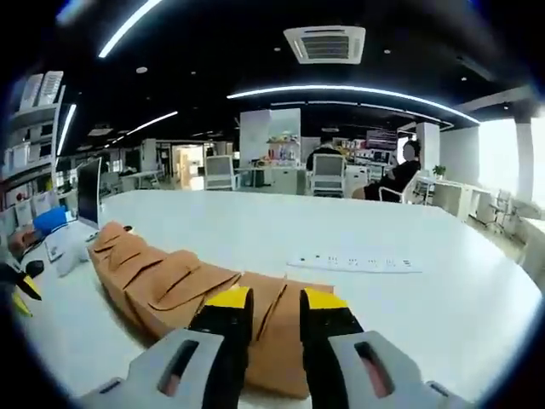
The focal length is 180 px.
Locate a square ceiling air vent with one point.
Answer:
(324, 43)

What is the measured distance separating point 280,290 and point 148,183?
18.096 ft

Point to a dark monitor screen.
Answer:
(88, 189)

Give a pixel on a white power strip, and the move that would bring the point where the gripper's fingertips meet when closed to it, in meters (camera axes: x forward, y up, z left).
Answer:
(353, 262), offset (0.196, -0.059, -0.145)

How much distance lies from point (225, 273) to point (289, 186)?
2938mm

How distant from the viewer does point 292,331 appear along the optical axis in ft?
0.343

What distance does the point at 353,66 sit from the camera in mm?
2085

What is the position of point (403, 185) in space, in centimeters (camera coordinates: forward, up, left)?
(165.7, 23.1, -144.5)

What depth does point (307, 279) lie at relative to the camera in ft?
0.934

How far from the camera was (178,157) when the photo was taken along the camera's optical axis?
4.492m

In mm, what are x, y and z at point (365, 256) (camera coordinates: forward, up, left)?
(341, -110, -194)

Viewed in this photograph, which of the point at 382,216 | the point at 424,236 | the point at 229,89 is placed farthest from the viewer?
the point at 229,89

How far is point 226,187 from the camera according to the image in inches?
102.36

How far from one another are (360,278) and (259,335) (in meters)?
0.242

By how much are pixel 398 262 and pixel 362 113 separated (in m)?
5.468

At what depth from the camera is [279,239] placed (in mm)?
443

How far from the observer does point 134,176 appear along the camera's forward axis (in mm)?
3946

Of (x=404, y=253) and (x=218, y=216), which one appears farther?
(x=218, y=216)

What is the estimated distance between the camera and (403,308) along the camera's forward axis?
0.186 meters

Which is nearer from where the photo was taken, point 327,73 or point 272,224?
point 272,224
